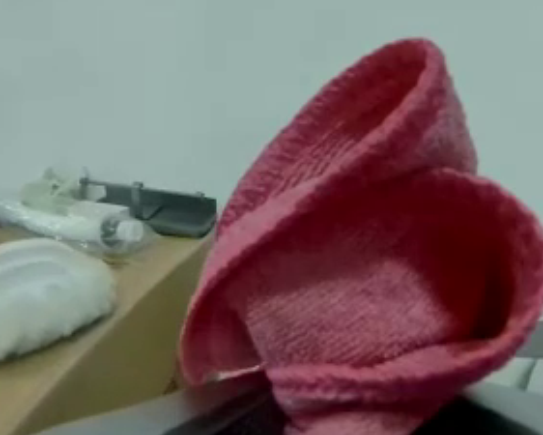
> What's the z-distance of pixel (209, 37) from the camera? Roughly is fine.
60 cm.
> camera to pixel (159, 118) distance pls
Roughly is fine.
65 cm.
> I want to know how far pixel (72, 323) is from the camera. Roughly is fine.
25 cm.
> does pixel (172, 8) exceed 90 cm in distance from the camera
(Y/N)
N.
